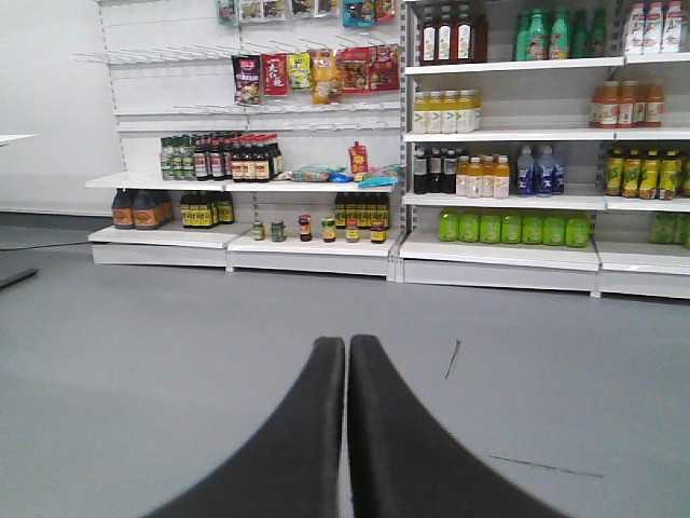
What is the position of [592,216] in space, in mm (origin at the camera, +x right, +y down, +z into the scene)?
(1183, -129, 2526)

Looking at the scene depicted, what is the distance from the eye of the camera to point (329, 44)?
271.3 cm

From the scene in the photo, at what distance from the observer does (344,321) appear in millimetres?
2218

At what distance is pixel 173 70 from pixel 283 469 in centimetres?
322.8

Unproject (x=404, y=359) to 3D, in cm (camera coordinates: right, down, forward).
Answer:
(22.6, 41.5, 190.2)

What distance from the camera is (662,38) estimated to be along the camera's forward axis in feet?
6.79

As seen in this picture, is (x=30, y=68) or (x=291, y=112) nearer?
(x=291, y=112)

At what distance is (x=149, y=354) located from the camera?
2030 millimetres

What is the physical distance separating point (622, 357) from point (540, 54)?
1218 mm

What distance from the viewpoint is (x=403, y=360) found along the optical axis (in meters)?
1.90

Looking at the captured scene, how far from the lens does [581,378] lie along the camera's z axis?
5.733 ft

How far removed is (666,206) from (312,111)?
67.26 inches

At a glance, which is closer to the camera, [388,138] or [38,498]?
[38,498]

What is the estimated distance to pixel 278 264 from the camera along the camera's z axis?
8.990ft

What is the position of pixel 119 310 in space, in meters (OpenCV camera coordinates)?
(-1.007, 0.302, 2.438)

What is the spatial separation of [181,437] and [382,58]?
1.93 m

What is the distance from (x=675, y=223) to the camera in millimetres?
2400

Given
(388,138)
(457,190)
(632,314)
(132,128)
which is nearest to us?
(632,314)

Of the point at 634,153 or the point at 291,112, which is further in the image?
the point at 291,112

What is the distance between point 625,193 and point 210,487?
256.6cm

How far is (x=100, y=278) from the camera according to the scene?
111.98 inches

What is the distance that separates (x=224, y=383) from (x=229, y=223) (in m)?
1.51

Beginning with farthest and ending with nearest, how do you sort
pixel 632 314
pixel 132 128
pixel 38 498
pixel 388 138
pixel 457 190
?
pixel 132 128 > pixel 388 138 > pixel 457 190 > pixel 632 314 > pixel 38 498
